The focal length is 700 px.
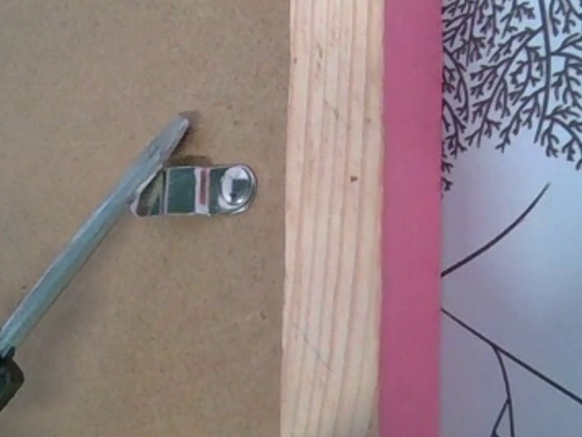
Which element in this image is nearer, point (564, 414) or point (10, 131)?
point (564, 414)

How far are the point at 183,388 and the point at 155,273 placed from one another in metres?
0.020

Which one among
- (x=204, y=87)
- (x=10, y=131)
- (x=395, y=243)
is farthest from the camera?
(x=10, y=131)

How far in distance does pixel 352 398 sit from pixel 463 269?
2.7cm

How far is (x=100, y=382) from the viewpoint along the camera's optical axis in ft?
0.396

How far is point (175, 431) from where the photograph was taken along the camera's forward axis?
0.361ft

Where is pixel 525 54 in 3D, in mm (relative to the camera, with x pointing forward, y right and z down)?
(99, 32, -22)

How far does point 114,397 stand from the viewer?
4.66 inches

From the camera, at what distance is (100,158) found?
12.7cm

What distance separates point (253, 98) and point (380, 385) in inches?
1.96

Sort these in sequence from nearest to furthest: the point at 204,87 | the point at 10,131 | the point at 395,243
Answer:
the point at 395,243, the point at 204,87, the point at 10,131

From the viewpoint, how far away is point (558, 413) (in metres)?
0.089

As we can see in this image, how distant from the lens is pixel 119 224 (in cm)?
12.3

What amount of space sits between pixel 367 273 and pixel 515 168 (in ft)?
0.092

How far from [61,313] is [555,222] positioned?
87 mm

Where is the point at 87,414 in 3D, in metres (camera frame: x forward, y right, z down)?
(0.122, -0.036, 0.035)

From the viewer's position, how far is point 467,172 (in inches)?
3.97

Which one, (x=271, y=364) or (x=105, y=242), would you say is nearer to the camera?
(x=271, y=364)

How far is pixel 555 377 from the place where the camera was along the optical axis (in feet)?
0.294

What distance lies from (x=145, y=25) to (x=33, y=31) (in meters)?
0.032

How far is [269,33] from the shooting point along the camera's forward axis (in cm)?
10.9

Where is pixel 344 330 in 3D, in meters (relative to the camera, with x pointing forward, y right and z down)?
(0.086, 0.007, 0.014)

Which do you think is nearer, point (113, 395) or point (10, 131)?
point (113, 395)
